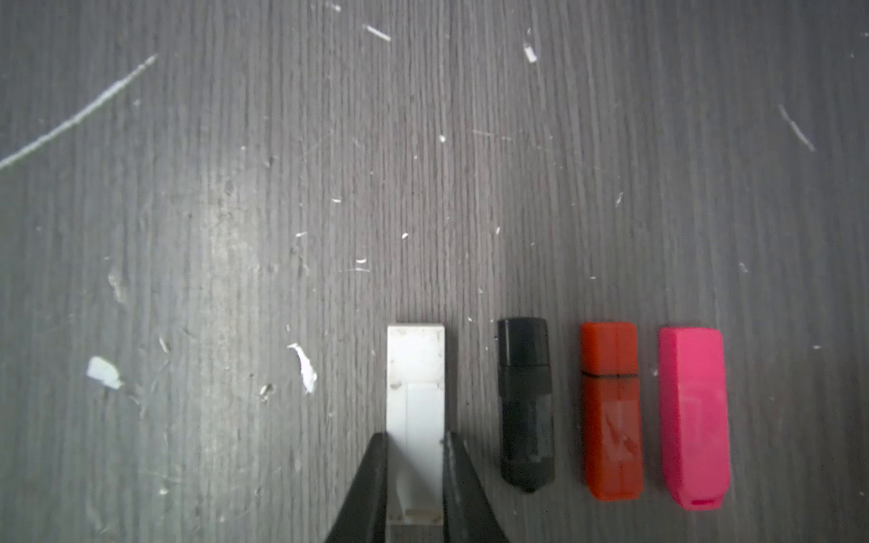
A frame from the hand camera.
If a flashlight at the pink drive at (x=693, y=413) were aimed straight at the white usb drive at (x=416, y=376), which way across the photo would its beam point, left or right?
left
In standard image pixel coordinates, would the check x(the red drive at (x=612, y=408)) > x(the white usb drive at (x=416, y=376)) pass?
yes
In a 1x2 grid whose cells are indexed by decreasing x, which cell contains the pink drive at (x=693, y=413), column 1 or column 0?
column 0
A hand reaching in from which edge of the photo is more likely to knock the red drive at (x=612, y=408), left or right?
right
